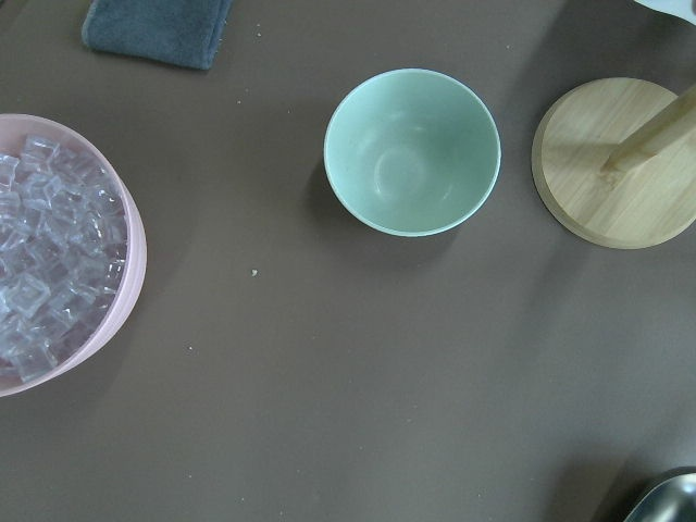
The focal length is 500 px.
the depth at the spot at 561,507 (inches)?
15.3 inches
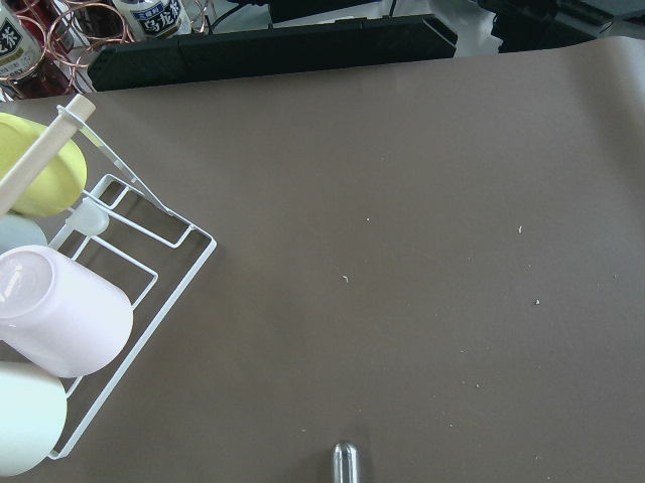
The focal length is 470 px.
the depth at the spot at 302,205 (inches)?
18.4 inches
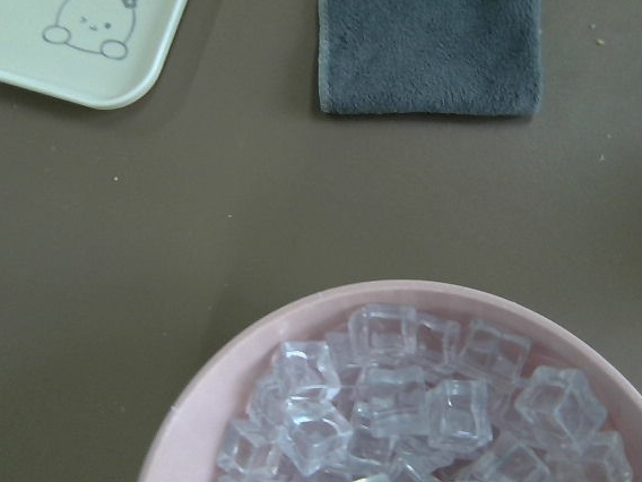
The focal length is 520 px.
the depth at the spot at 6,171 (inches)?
12.9 inches
